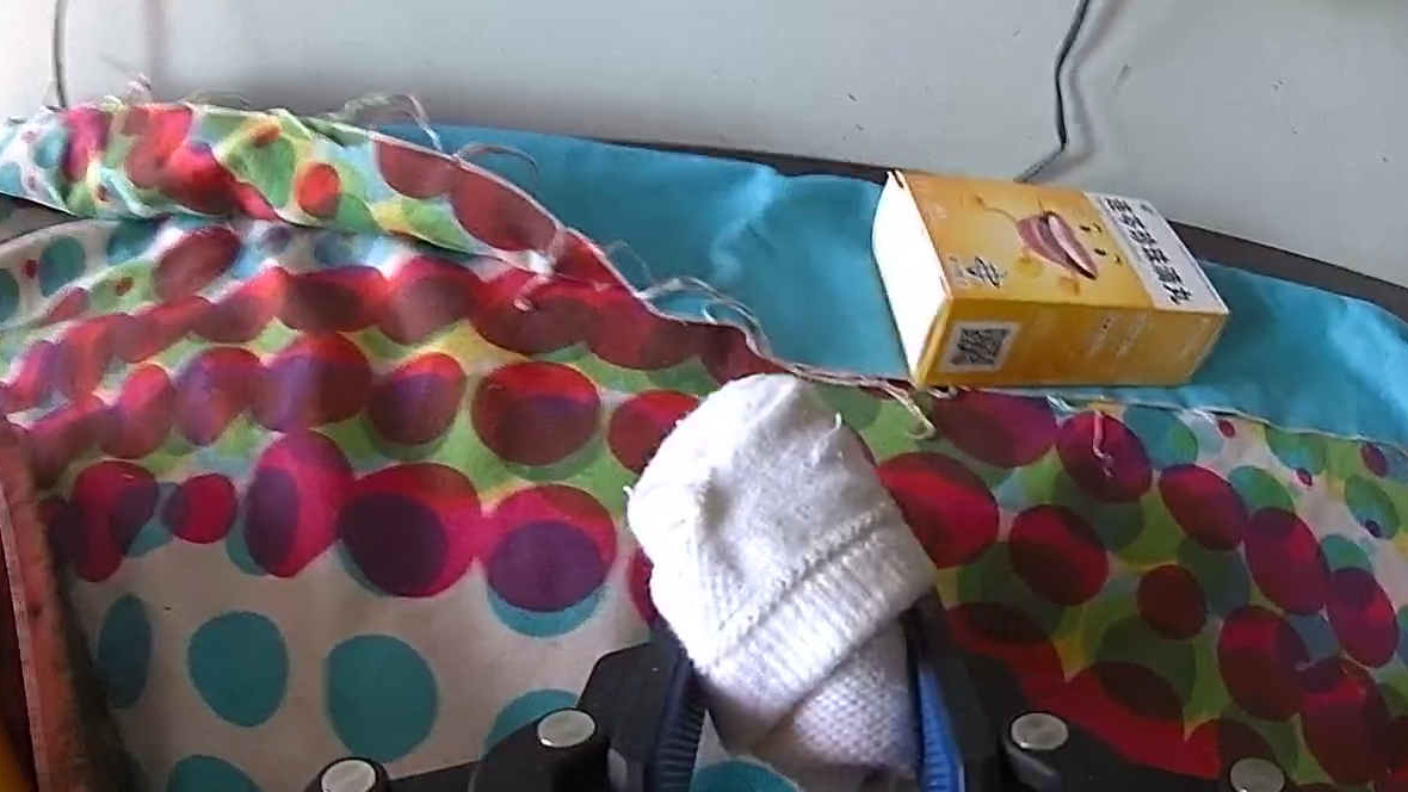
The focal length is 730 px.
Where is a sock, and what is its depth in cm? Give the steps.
Location: (776, 542)
Edge pixels: (694, 662), (922, 551)
Size in the image = sqrt((922 - 694)^2 + (662 - 551)^2) = 254 px
Physical size ≈ 3.4 cm
Distance from the camera = focal length * physical size / size in the image = 730 * 3.4 / 254 = 9.8 cm
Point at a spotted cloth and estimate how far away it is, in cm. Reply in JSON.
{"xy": [338, 413], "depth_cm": 14.3}
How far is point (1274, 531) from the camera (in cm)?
16.2
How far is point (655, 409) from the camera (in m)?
0.163
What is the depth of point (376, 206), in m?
0.170
